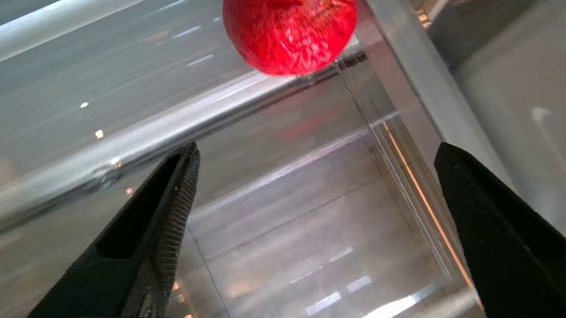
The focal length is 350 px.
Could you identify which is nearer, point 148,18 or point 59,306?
point 59,306

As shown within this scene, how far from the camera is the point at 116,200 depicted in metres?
0.309

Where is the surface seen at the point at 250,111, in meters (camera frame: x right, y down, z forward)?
(-0.030, -0.043, 0.324)

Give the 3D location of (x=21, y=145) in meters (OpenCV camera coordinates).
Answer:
(-0.187, -0.010, 0.253)

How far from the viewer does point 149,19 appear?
25.9cm

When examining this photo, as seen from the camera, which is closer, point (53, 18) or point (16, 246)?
point (53, 18)

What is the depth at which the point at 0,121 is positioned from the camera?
0.247 meters

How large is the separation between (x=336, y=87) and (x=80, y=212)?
0.253 metres

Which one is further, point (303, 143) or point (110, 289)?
point (303, 143)

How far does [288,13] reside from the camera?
0.587ft

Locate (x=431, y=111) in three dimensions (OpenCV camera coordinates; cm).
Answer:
(8.2, -2.6, 19.4)

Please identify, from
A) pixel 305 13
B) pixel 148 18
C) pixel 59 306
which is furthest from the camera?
pixel 148 18

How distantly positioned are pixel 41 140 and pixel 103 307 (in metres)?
0.242

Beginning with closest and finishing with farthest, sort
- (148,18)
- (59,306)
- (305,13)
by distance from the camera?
(59,306)
(305,13)
(148,18)

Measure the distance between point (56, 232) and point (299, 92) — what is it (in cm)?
24.6

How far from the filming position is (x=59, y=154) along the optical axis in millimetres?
258

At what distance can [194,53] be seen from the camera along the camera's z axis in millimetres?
266

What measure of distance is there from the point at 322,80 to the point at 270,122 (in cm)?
6.2

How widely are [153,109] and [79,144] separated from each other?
0.058 metres

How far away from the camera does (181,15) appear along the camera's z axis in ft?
0.859

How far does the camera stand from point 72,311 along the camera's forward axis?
6.2 cm

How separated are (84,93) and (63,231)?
13.0 cm

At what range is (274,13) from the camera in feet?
0.588
